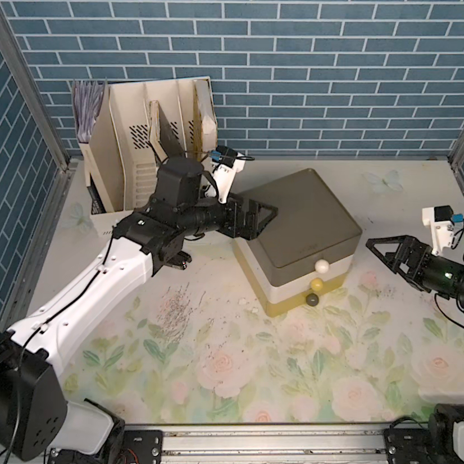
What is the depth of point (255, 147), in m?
1.234
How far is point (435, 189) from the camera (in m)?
1.192
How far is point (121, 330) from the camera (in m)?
0.906
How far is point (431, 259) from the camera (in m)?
0.682
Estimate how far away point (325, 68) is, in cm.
104.4
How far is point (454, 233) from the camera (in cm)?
70.0
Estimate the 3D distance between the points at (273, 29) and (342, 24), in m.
0.159
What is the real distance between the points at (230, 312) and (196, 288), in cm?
10.3
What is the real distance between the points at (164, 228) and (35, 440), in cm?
27.9
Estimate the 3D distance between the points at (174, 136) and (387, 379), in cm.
79.8
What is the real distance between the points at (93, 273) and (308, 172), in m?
0.540
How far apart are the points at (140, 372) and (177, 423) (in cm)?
12.9
